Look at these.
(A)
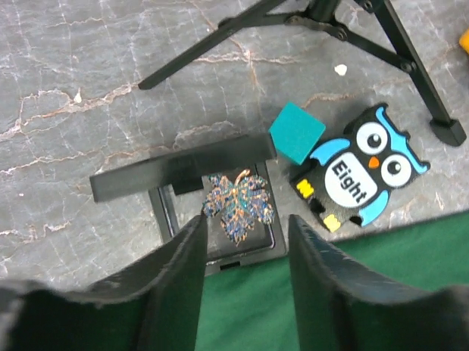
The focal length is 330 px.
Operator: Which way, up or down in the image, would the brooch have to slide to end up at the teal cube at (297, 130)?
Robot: up
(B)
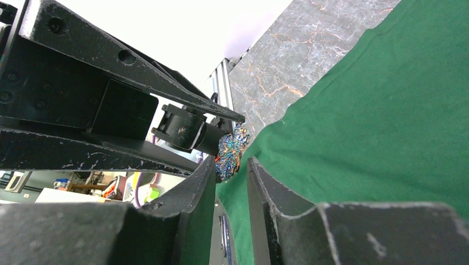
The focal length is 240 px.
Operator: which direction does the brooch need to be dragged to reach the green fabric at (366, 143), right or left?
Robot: right
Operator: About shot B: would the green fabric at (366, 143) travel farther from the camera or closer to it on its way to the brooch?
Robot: closer
